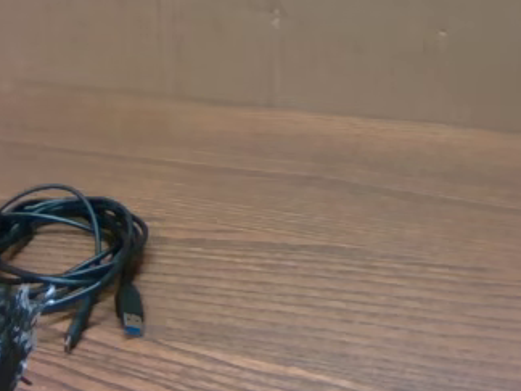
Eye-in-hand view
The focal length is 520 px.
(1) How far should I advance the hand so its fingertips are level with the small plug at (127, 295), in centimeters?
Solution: 19.7 centimeters
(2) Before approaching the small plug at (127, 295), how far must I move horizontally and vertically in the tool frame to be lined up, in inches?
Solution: 4.3 inches to the left / 7.0 inches down
